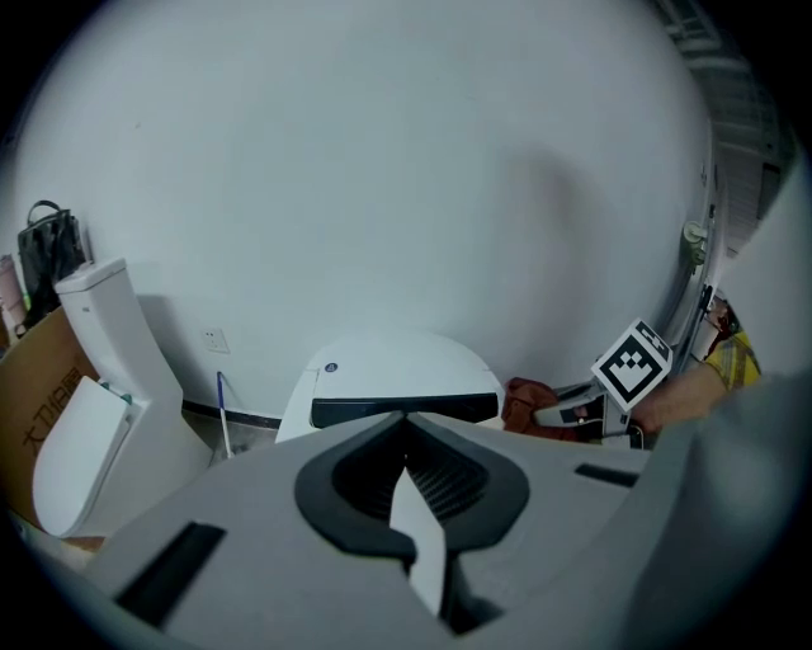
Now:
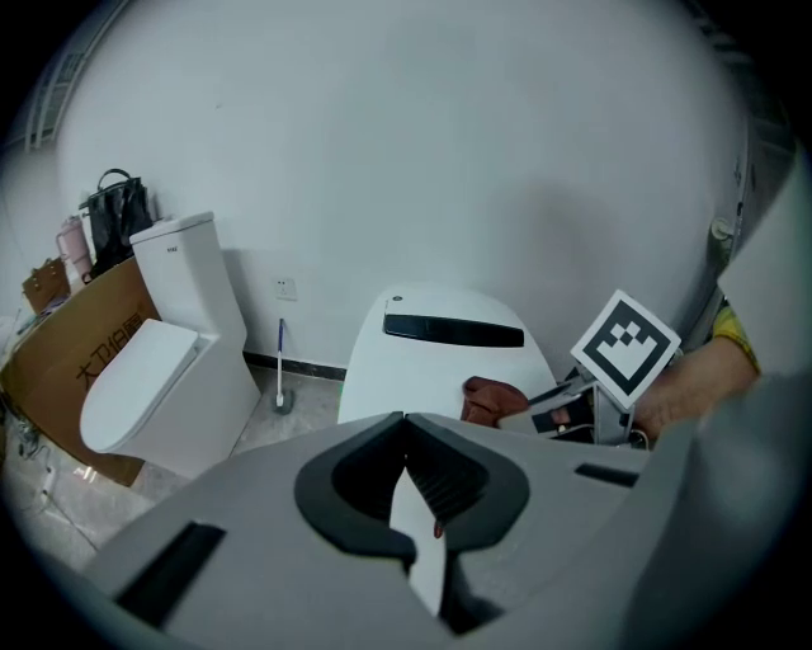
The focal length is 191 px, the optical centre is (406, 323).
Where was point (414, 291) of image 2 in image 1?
[354, 349]
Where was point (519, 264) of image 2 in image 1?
[486, 298]
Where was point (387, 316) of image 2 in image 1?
[313, 400]
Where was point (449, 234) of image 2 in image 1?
[397, 269]
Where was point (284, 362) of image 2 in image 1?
[231, 415]
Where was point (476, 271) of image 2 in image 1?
[434, 310]
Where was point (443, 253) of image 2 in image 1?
[391, 293]
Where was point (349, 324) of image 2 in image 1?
[292, 377]
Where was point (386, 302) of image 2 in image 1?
[315, 373]
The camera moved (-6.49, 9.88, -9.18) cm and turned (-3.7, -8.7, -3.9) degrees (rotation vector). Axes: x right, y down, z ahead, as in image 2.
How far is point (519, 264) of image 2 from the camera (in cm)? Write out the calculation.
Match in image 1: (486, 298)
Lens distortion: too large to triangulate
Depth by eye ≈ 49.8 cm
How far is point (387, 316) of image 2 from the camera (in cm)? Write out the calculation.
Match in image 1: (313, 400)
Lens distortion: too large to triangulate
Depth by eye ≈ 36.5 cm
